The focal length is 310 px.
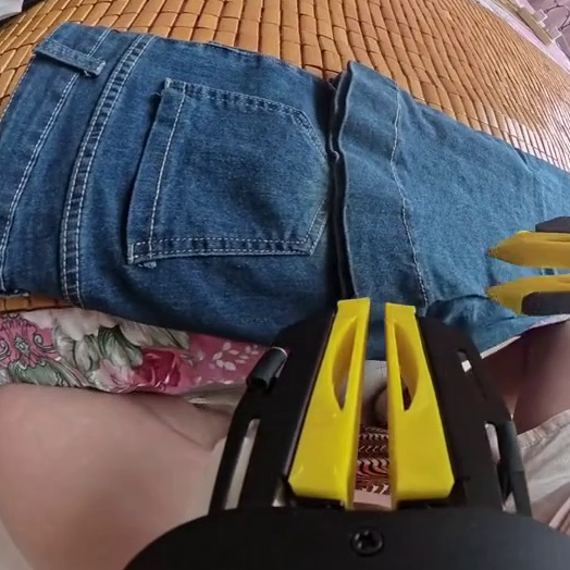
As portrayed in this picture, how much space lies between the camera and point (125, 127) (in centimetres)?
24.8

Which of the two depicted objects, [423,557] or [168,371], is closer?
[423,557]

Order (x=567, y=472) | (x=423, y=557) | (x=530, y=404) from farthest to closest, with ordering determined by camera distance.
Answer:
1. (x=530, y=404)
2. (x=567, y=472)
3. (x=423, y=557)

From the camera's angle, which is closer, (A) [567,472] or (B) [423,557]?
(B) [423,557]

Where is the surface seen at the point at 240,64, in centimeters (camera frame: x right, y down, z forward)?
(-6.8, -25.2, 31.2)

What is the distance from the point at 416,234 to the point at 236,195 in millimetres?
201

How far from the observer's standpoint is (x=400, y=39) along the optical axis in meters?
0.474

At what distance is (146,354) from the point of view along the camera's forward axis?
0.283 m

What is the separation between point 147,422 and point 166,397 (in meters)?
0.086

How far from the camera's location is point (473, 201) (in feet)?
1.233

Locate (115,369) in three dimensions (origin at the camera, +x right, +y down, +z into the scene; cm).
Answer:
(-17.0, 7.7, 28.0)

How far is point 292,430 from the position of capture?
0.072 m

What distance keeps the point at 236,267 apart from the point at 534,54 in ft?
4.607

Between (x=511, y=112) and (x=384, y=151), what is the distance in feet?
1.629

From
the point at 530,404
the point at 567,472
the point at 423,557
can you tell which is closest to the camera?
the point at 423,557

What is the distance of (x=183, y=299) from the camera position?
24.6 centimetres

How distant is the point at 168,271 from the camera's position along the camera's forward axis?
24.3 cm

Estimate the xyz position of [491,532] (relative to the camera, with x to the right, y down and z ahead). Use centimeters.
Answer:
(3.4, 4.7, 3.6)

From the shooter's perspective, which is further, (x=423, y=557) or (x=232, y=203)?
(x=232, y=203)

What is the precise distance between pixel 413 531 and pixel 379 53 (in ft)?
2.040

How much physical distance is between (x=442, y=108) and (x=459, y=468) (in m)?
0.572

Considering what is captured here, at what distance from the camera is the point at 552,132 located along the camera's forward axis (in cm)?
56.8

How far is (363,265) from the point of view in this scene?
0.295 m
